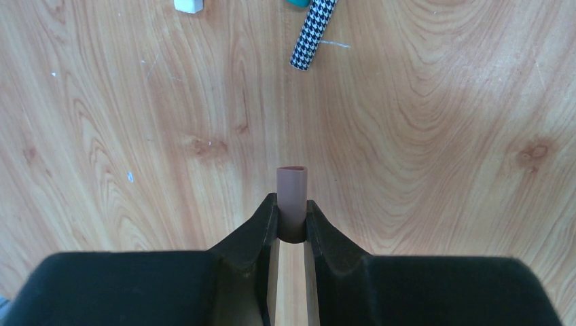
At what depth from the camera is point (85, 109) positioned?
0.656 feet

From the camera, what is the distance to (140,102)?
18.2 cm

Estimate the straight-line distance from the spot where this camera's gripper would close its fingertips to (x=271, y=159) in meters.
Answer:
0.034

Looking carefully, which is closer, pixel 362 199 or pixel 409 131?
pixel 409 131

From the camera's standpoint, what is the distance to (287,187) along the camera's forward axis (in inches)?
4.49

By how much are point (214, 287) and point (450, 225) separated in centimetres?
15.1

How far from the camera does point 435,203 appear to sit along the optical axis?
0.153 m

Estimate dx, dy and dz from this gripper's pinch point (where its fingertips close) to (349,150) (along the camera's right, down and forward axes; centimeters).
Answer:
(3.0, -2.7, 0.4)

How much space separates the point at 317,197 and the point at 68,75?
181mm

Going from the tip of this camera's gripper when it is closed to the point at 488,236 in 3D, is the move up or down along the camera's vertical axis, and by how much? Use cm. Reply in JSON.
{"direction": "down", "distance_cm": 1.9}

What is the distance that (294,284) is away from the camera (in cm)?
22.0

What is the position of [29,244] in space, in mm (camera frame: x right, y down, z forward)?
(-302, 90, 332)

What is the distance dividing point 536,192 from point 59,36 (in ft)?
0.902

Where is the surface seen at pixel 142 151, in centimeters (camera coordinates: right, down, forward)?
(-10.4, -1.0, 20.2)

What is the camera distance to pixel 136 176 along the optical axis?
0.218 metres

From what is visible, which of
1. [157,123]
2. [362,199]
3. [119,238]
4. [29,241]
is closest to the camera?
[362,199]

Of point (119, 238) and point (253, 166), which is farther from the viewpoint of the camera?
point (119, 238)

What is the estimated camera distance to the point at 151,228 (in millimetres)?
243

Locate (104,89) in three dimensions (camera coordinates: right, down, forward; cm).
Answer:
(-12.1, -4.9, 18.6)

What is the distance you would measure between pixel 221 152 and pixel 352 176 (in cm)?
8.0

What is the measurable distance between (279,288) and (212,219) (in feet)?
0.248

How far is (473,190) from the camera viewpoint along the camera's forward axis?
0.469 ft

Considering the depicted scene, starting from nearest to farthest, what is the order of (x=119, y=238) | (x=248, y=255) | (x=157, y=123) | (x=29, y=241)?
(x=248, y=255)
(x=157, y=123)
(x=119, y=238)
(x=29, y=241)

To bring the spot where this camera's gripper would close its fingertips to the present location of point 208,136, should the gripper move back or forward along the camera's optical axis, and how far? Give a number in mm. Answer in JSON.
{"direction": "forward", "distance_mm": 29}

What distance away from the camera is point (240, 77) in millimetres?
153

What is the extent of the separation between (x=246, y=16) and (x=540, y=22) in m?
0.118

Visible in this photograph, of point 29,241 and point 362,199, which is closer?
point 362,199
